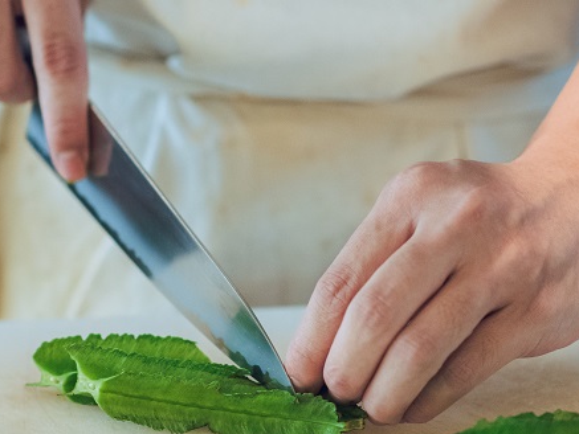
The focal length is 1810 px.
Tell me how wide the green vegetable seen at (184,390) is.
[A] 17 millimeters
[B] 33 millimeters
[B] 33 millimeters
What distance separates the knife seen at (164,249) from the camera?
[A] 3508 millimeters
[B] 352 millimeters
[C] 757 millimeters
[D] 1630 millimeters
[C] 757 millimeters
The green vegetable seen at (184,390) — how long is it?
[A] 61 millimeters
[B] 127 millimeters
[B] 127 millimeters
